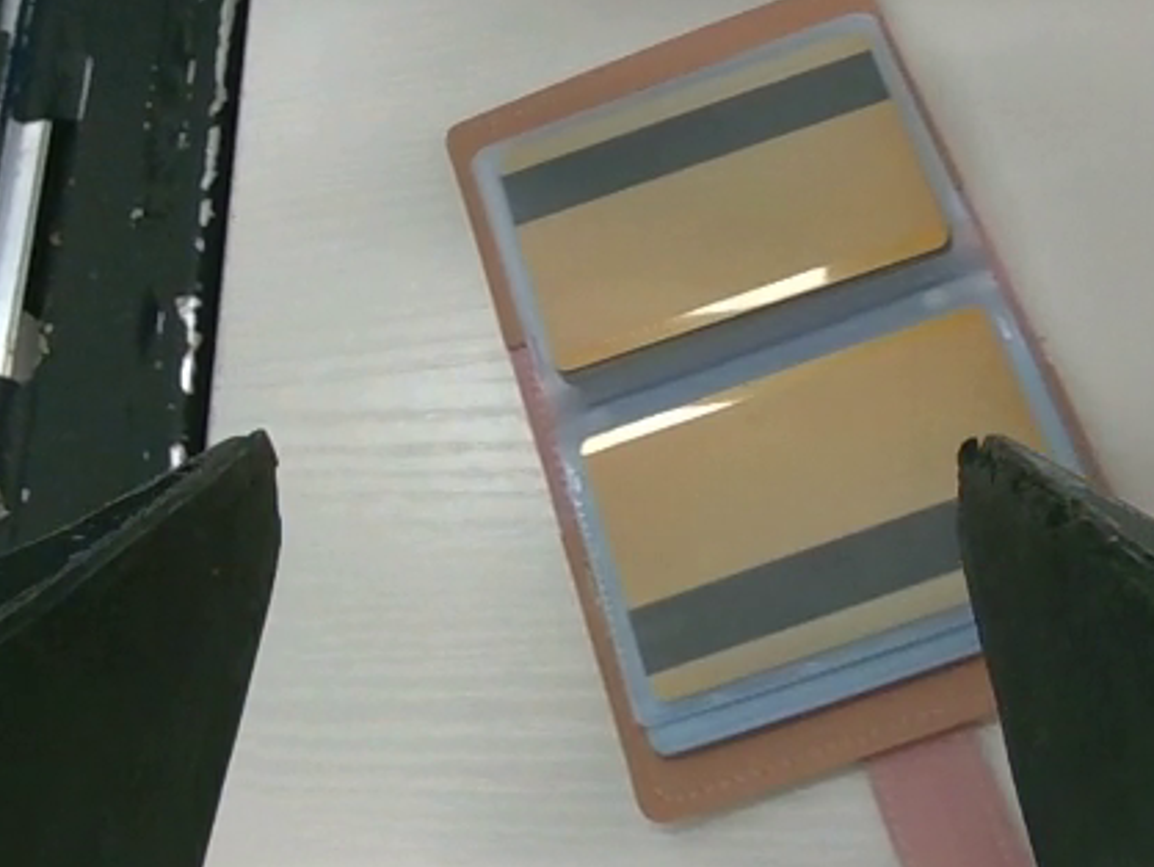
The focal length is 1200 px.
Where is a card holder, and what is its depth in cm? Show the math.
Pixel: (766, 335)
Endpoints: (668, 44), (901, 743)
Size in the image = sqrt((901 - 668)^2 + (743 - 44)^2) = 737 px
True size ≈ 15.6 cm
Distance from the camera = focal length * true size / size in the image = 1200 * 15.6 / 737 = 25.4 cm
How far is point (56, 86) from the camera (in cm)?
31.0
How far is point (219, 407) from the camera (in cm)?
27.0
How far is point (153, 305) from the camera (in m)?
0.28
